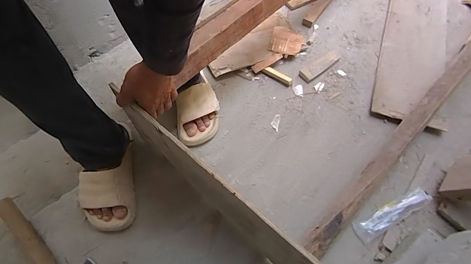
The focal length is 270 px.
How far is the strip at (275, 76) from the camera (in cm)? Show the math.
Edge pixels: (264, 68), (291, 84)
Actual span ~ 10.1 cm
Apparent span = sqrt((291 - 264)**2 + (84 - 68)**2) = 31 px
Depth = focal length * actual span / apparent span = 270 * 10.1 / 31 = 88.0 cm
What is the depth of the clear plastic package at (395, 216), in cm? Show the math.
Edge pixels: (356, 235), (424, 190)
Actual span ~ 19.4 cm
Apparent span = sqrt((424 - 356)**2 + (235 - 190)**2) = 82 px
Depth = focal length * actual span / apparent span = 270 * 19.4 / 82 = 63.9 cm
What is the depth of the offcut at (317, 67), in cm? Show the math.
Edge pixels: (301, 78), (336, 54)
Actual span ~ 14.0 cm
Apparent span = sqrt((336 - 301)**2 + (78 - 54)**2) = 42 px
Depth = focal length * actual span / apparent span = 270 * 14.0 / 42 = 90.0 cm
